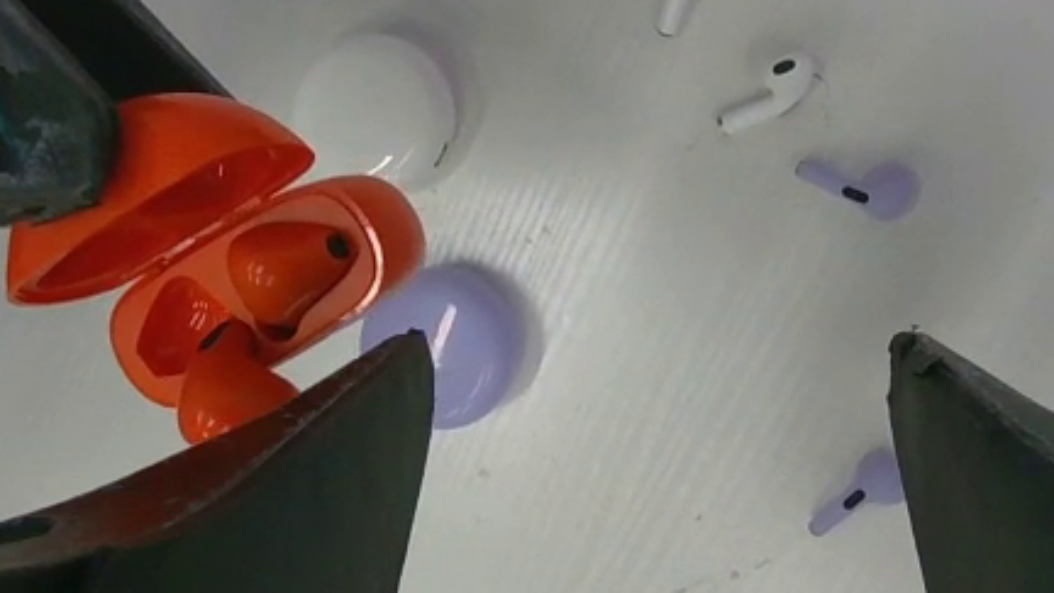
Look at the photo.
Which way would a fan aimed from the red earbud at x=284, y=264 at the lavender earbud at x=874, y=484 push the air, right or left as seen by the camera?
right

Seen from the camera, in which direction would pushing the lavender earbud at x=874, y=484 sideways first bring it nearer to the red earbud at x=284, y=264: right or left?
left

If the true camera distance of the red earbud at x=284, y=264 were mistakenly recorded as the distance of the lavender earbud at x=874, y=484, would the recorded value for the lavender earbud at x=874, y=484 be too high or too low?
too low

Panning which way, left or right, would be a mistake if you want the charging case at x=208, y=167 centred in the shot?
right

